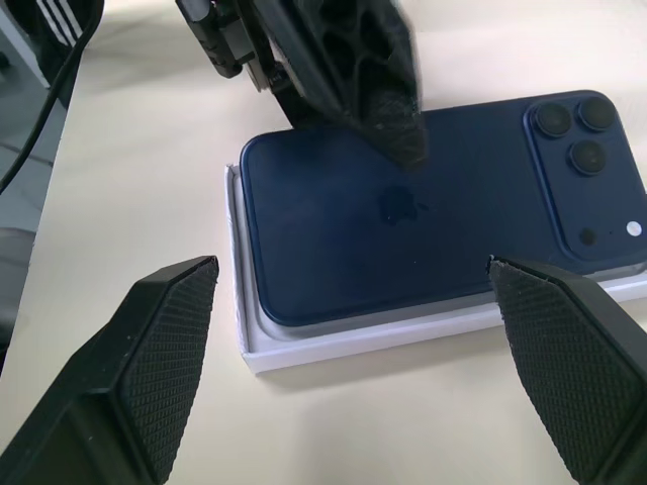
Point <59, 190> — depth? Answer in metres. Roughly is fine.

0.19 meters

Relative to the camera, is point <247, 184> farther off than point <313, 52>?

yes

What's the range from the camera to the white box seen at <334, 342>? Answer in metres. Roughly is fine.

0.14 meters

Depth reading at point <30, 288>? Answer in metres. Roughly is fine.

0.17 meters

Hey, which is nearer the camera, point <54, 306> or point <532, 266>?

point <532, 266>

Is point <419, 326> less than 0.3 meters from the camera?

yes

